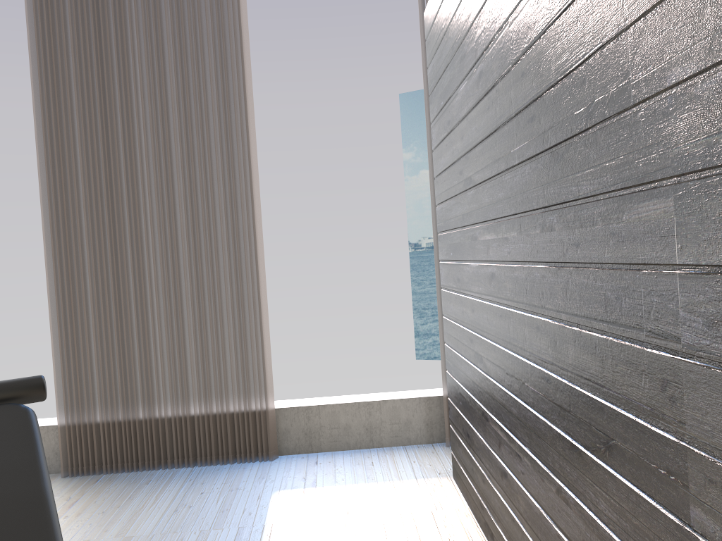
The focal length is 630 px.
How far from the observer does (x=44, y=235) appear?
3.24 m

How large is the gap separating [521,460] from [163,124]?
2481 mm

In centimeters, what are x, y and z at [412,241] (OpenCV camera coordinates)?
(285, -161, 3441)

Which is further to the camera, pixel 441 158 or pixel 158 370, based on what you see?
pixel 158 370

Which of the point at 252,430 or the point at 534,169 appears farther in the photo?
the point at 252,430

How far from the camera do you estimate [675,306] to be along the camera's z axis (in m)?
0.91

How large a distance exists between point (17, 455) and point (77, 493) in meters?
1.51

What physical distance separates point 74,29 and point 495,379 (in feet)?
9.13

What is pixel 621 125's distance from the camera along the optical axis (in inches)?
40.7

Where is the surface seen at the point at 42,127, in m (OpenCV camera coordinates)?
(-1.64, -0.74, 3.23)

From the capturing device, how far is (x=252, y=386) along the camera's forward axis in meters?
3.33

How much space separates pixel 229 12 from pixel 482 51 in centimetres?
187

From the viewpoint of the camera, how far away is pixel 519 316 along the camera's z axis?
1674 mm

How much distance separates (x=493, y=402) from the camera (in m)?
2.03

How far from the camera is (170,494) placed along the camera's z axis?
292cm

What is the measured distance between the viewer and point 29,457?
1701 mm

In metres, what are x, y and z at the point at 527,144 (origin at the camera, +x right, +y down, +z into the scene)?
(0.40, -0.31, 1.52)

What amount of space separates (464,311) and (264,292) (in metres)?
1.31

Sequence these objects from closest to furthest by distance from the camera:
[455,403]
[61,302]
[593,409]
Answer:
1. [593,409]
2. [455,403]
3. [61,302]

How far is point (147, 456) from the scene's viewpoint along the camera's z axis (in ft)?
10.8

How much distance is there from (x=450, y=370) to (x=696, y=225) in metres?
1.99

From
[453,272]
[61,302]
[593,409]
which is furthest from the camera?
[61,302]

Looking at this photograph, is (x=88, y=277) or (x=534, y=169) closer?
(x=534, y=169)
